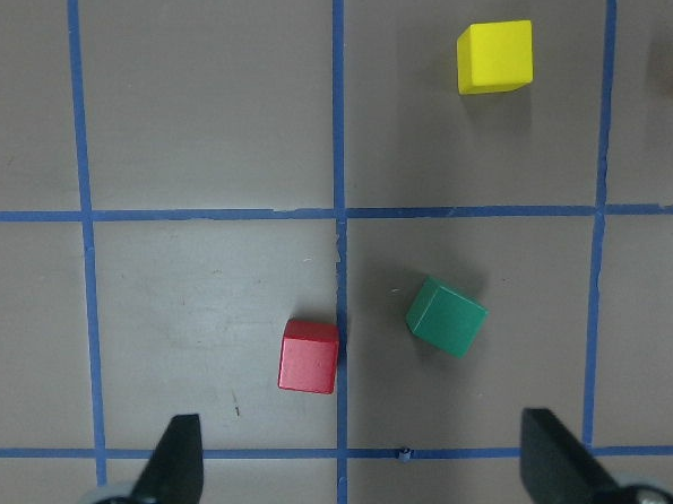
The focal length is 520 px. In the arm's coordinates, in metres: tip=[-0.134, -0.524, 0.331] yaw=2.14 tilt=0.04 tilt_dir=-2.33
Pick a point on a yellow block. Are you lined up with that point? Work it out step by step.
Yellow block: at (495, 49)
Spot straight below the gripper: (335, 268)
Error right in the picture ≈ 0.132 m
Error up in the picture ≈ 0.184 m
Picture right, in the arm's axes = (cos(yaw), sin(yaw)) = (cos(2.14), sin(2.14)) = (-0.539, 0.842)
Picture up, in the arm's axes = (-sin(yaw), cos(yaw)) = (-0.842, -0.539)
Move = error right × picture right + error up × picture up = 0.132 × (-0.539, 0.842) + 0.184 × (-0.842, -0.539) = (-0.226, 0.012) m
Target = tip + move = (-0.134, -0.524) + (-0.226, 0.012) = (-0.360, -0.512) m
Distance to move = √((-0.226)² + 0.012²) = 0.226 m
Lined up (within 0.02 m)? 0.226 ≥ 0.02, so no
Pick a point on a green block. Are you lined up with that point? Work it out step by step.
Green block: at (445, 318)
Spot straight below the gripper: (335, 268)
Error right in the picture ≈ 0.092 m
Error up in the picture ≈ -0.038 m
Picture right, in the arm's axes = (cos(yaw), sin(yaw)) = (cos(2.14), sin(2.14)) = (-0.539, 0.842)
Picture up, in the arm's axes = (-sin(yaw), cos(yaw)) = (-0.842, -0.539)
Move = error right × picture right + error up × picture up = 0.092 × (-0.539, 0.842) + (-0.038) × (-0.842, -0.539) = (-0.018, 0.098) m
Target = tip + move = (-0.134, -0.524) + (-0.018, 0.098) = (-0.152, -0.426) m
Distance to move = √((-0.018)² + 0.098²) = 0.100 m
Lined up (within 0.02 m)? 0.100 ≥ 0.02, so no
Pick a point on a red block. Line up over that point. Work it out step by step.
Red block: at (309, 348)
Spot straight below the gripper: (335, 268)
Error right in the picture ≈ -0.025 m
Error up in the picture ≈ -0.063 m
Picture right, in the arm's axes = (cos(yaw), sin(yaw)) = (cos(2.14), sin(2.14)) = (-0.539, 0.842)
Picture up, in the arm's axes = (-sin(yaw), cos(yaw)) = (-0.842, -0.539)
Move = error right × picture right + error up × picture up = -0.025 × (-0.539, 0.842) + (-0.063) × (-0.842, -0.539) = (0.067, 0.013) m
Target = tip + move = (-0.134, -0.524) + (0.067, 0.013) = (-0.067, -0.511) m
Distance to move = √(0.067² + 0.013²) = 0.068 m
Lined up already (within 0.02 m)? 0.068 ≥ 0.02, so no
